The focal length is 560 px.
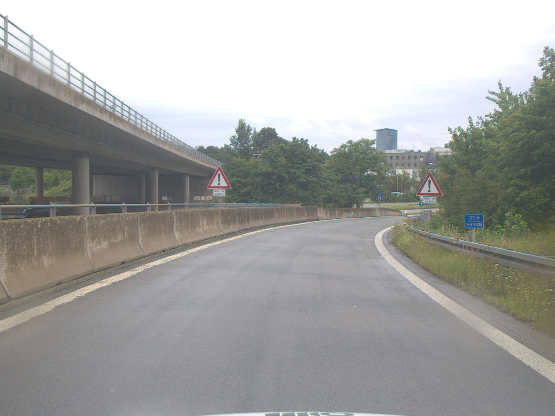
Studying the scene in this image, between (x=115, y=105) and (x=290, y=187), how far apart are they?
655 inches

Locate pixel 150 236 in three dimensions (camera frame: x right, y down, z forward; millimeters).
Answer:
(-3198, 677, 14138)

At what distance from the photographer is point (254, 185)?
51743 millimetres

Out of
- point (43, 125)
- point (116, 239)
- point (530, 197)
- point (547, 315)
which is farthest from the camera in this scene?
point (43, 125)

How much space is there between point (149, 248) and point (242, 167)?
3908cm

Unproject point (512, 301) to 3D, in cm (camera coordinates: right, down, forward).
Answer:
(365, 139, 869)

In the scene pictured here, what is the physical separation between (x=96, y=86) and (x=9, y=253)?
23.6 meters

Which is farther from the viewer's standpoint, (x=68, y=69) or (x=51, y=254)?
(x=68, y=69)

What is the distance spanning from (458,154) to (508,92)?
6.12 m

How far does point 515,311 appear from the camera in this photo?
8299 millimetres

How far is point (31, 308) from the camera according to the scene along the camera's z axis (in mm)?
7215

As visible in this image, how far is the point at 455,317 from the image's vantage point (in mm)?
7690

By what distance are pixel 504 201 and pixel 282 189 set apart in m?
29.8

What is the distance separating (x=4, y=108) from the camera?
25.7m

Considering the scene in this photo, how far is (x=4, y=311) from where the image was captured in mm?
6989

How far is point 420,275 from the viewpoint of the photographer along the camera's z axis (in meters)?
12.1

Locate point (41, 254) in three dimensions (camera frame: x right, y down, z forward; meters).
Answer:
(-3.60, 0.68, 8.55)

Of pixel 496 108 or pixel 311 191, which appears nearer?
pixel 496 108

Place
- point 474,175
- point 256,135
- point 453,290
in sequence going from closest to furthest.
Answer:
point 453,290 → point 474,175 → point 256,135

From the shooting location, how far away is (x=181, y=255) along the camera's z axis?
46.7ft

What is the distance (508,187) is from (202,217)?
11896 mm

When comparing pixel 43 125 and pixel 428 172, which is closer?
pixel 428 172

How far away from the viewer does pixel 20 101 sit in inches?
972
